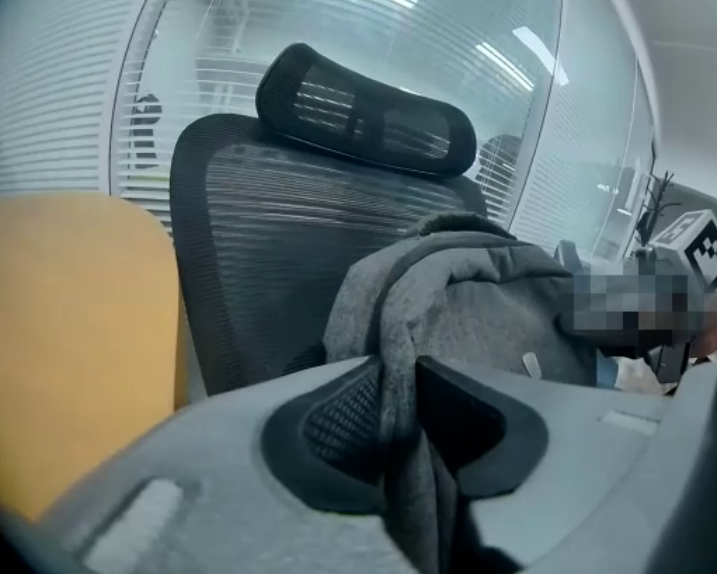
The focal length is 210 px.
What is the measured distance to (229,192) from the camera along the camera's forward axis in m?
0.208

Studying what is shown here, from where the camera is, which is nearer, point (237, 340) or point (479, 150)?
point (237, 340)

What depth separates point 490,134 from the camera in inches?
15.70

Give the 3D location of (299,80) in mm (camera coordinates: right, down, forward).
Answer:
(-86, -255, 195)

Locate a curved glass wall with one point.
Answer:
(404, 27)

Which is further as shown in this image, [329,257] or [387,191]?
[387,191]

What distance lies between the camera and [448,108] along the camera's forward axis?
280mm

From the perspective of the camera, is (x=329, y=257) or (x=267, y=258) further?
(x=329, y=257)

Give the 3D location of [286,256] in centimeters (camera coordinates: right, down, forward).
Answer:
(-8.3, -3.4, 24.3)

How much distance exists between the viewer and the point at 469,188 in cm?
36.6

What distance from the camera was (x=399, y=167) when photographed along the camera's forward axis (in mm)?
299

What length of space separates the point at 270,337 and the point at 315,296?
0.067 meters

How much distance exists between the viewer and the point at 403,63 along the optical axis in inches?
11.15

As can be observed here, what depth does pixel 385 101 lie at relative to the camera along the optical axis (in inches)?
10.27

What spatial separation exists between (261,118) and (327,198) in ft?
0.427

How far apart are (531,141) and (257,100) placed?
2.387ft

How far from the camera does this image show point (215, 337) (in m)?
0.199

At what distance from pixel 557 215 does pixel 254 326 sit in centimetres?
104.1
